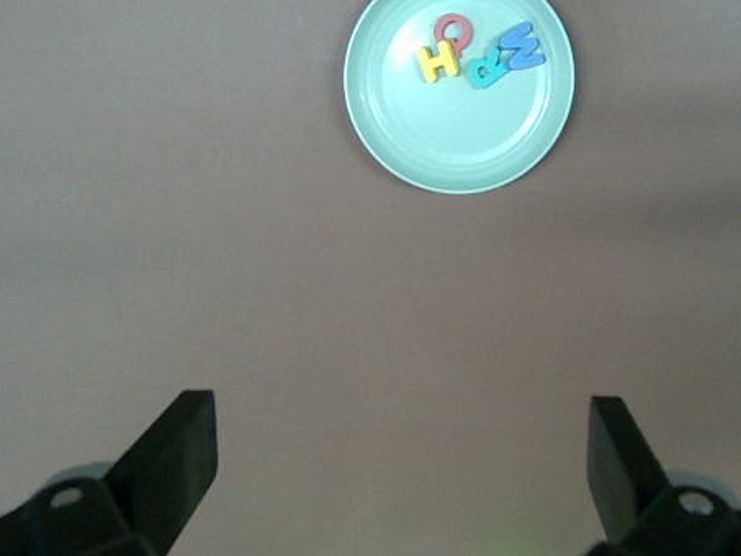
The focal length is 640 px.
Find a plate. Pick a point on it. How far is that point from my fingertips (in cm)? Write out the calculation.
Where the fingertips would meet: at (403, 428), depth ≈ 16.4 cm
Plate: at (465, 131), depth ≈ 57.7 cm
Ahead = object depth − fingertip depth = 57.7 − 16.4 = 41.3 cm
Right of the fingertips ≈ 3.0 cm
Down from the fingertips ≈ -11.4 cm
Distance = √(ahead² + right² + down²) = √(41.3² + 3.0² + (-11.4)²) = 42.9 cm
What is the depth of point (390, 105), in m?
0.574
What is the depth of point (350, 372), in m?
0.638
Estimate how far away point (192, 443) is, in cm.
13.6
